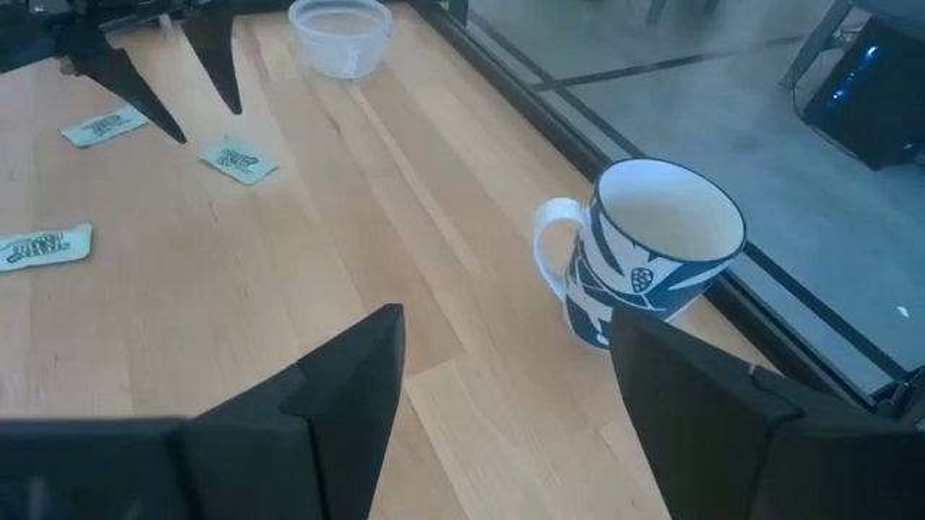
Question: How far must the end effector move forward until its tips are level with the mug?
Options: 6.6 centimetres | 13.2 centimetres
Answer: 13.2 centimetres

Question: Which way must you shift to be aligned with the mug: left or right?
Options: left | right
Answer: right

